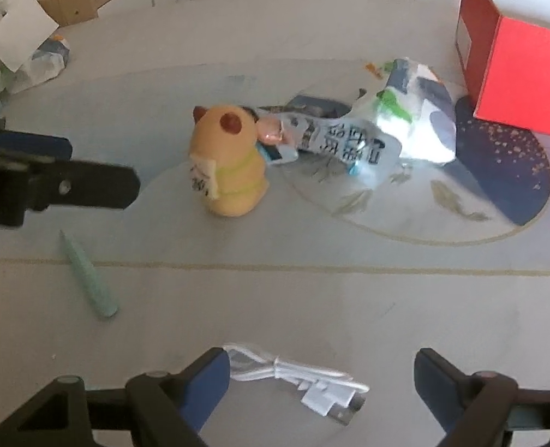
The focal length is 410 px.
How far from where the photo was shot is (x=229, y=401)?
0.190 m

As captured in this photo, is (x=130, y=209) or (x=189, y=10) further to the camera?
(x=189, y=10)

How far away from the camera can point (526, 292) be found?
21.3 centimetres

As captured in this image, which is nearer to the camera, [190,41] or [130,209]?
[130,209]

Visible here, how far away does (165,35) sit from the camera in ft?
1.783

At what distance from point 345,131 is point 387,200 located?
0.064 meters

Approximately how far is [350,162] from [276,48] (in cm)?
26.8

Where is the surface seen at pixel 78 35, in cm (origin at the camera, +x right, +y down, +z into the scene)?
(-36.5, -34.6, 62.7)

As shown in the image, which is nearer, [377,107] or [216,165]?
[216,165]

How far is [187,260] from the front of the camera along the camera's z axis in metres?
0.254

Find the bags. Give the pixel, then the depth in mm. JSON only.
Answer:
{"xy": [388, 117], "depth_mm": 276}

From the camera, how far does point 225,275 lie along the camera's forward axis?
0.797ft

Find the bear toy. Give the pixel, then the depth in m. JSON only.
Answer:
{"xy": [229, 161], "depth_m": 0.233}

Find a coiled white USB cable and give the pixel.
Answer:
(300, 379)

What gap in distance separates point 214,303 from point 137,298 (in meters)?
0.050

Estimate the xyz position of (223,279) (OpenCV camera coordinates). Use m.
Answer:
(-0.031, 0.033, 0.241)

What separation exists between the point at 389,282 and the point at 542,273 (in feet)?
0.346

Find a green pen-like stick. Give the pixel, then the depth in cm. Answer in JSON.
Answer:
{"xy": [90, 278], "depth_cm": 24.7}

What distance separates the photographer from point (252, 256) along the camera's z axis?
25.1 cm

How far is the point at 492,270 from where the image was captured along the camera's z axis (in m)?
0.227

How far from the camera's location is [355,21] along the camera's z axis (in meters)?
0.524
